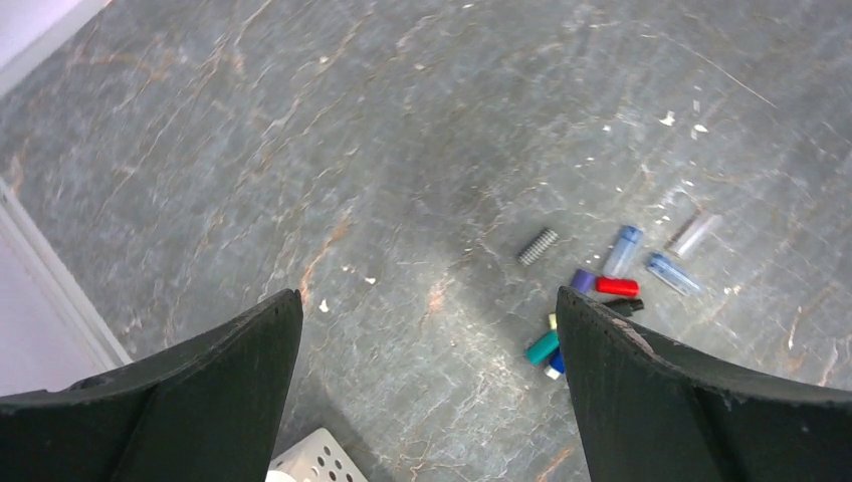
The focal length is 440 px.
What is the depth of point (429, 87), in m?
0.347
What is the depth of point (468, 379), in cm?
36.5
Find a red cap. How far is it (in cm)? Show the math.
Pixel: (616, 286)
Edges: (595, 285), (638, 288)
Apparent size = √((638 − 595)² + (288 − 285)²) = 43 px
Real size ≈ 3.2 cm
Depth = focal length × real size ÷ apparent size = 440 × 3.2 ÷ 43 = 32.7 cm
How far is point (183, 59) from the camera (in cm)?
36.5
